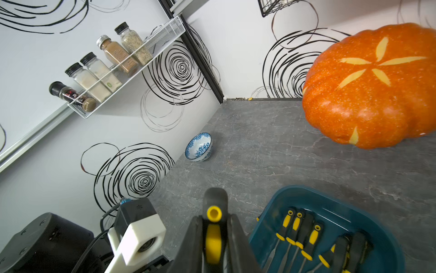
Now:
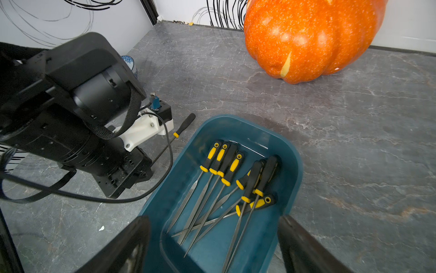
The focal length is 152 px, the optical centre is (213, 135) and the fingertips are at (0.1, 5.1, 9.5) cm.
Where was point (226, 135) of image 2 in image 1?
[299, 202]
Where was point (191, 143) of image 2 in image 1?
[266, 213]
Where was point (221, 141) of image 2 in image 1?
[294, 208]
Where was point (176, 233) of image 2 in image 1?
out of view
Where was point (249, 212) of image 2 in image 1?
out of view
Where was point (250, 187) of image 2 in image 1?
[338, 267]
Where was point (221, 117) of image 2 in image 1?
[293, 187]
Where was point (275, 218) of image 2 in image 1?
out of view
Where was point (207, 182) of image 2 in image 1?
[286, 253]
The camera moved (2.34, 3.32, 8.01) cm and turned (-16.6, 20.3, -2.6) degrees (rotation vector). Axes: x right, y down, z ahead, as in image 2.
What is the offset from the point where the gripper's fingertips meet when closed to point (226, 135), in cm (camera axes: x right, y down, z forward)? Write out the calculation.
In image 1: (299, 202)
Lens distortion: small, but non-square pixels can throw off triangulation
Depth by eye ≈ 29.2 cm
Right of the camera = (x − centre x) × depth ÷ focal length = (226 − 213) × 29.2 ÷ 152 = 2.5 cm
Down from the camera = (y − centre y) × depth ÷ focal length = (135 − 135) × 29.2 ÷ 152 = 0.0 cm
From the fingertips = (right, down, depth) − fingertips = (2.5, 0.0, 29.2) − (0.1, 5.1, 9.5) = (2.4, -5.1, 19.7) cm
Would the fingertips close on that exact spot? no
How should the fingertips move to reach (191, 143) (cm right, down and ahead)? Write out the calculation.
In image 1: (266, 213)
Lens distortion: small, but non-square pixels can throw off triangulation
Depth by eye ≈ 25.0 cm
Right of the camera = (x − centre x) × depth ÷ focal length = (191 − 213) × 25.0 ÷ 152 = -3.6 cm
Down from the camera = (y − centre y) × depth ÷ focal length = (143 − 135) × 25.0 ÷ 152 = 1.3 cm
From the fingertips = (right, down, depth) − fingertips = (-3.6, 1.3, 25.0) − (0.1, 5.1, 9.5) = (-3.7, -3.8, 15.5) cm
Would the fingertips close on that exact spot? no
